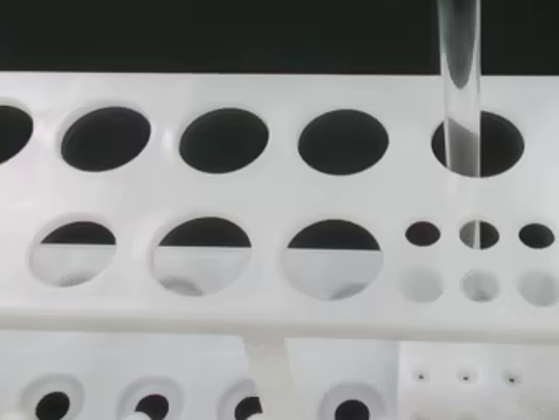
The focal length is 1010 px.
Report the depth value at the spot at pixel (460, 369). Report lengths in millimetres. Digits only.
274
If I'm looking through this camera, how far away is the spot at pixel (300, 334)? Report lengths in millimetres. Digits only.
213
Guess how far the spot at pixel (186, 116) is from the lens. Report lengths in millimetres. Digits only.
246
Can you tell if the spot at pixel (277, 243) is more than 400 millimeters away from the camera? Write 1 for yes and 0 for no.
0
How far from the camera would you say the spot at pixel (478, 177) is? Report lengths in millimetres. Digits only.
227
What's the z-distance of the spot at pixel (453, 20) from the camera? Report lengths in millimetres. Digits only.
183
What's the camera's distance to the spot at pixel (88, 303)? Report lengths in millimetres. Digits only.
217
